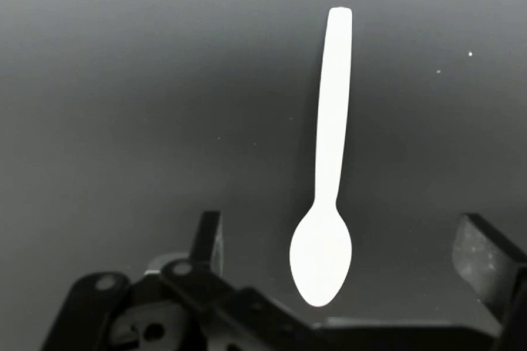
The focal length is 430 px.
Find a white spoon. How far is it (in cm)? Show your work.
Position in the image: (321, 242)
Edge pixels: (313, 306), (352, 14)
Size in pixels = sqrt((352 - 313)^2 + (306 - 14)^2) = 295 px
Physical size: about 15.2 cm
Depth = focal length * physical size / size in pixels = 430 * 15.2 / 295 = 22.2 cm
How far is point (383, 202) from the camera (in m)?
0.23
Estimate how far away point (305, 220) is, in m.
0.23
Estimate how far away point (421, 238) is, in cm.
23.4
